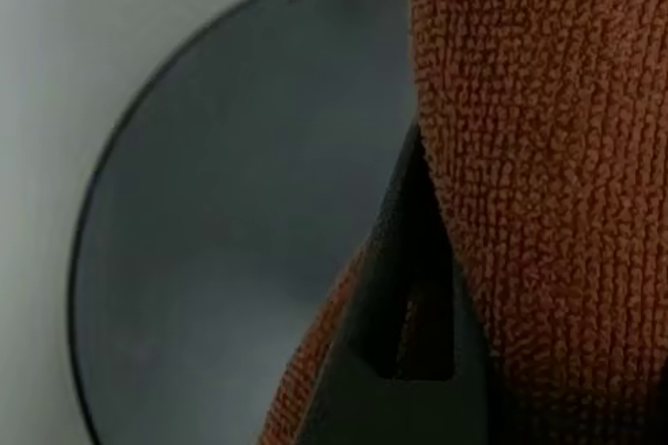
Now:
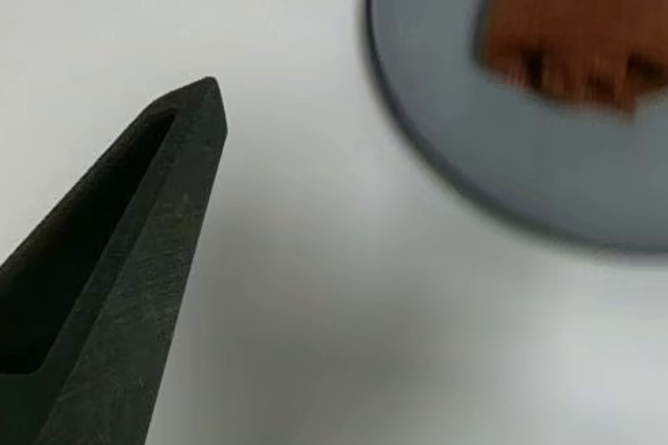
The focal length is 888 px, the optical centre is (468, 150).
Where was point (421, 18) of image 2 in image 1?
[150, 336]
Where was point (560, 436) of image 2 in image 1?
out of view
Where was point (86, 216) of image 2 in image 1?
on the gripper
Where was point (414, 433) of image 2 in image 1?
out of view
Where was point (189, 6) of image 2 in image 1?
out of view
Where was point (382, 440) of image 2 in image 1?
out of view
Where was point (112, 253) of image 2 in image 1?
on the gripper
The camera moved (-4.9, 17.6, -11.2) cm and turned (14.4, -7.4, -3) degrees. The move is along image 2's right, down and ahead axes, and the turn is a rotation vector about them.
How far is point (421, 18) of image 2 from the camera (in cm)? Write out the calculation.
In image 1: (150, 336)
Lens distortion: small
With the camera's turn undone = (150, 336) rotated by (-14.4, 7.4, 3) degrees = (238, 559)
Disparity in y = 559 - 18 = 541 px
Pixels from centre = 559 - 150 = 409 px
Depth = (focal length × move down - pixels from centre × move ahead) / disparity = (888 × 17.6 - 409 × (-11.2)) / 541 = (15628.8 - (-4580.8)) / 541 = 20209.6 / 541 = 37.4 cm
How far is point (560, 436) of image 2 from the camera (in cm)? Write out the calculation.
In image 1: out of view, so can't triangulate
Depth ≈ 30.7 cm
